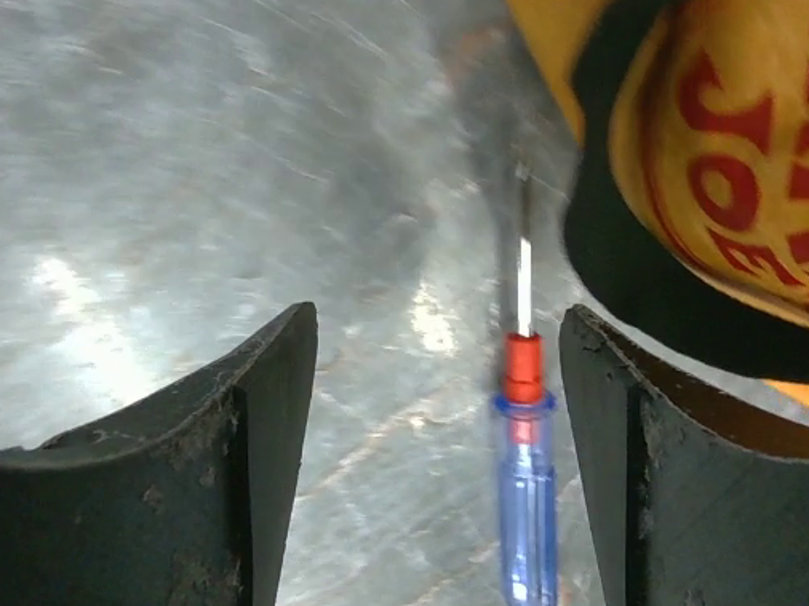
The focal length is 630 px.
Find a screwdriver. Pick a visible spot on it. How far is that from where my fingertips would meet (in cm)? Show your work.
Where the fingertips would meet: pixel (437, 321), depth ≈ 14.9 cm
Screwdriver: pixel (525, 408), depth ≈ 23.1 cm
Forward = object depth - fingertip depth = 23.1 - 14.9 = 8.2 cm
Right of the fingertips ≈ 3.1 cm
Down from the fingertips ≈ 4.2 cm
Distance = √(forward² + right² + down²) = √(8.2² + 3.1² + 4.2²) = 9.7 cm
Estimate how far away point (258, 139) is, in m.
0.212
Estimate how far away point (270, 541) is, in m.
0.110
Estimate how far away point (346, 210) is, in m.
0.222
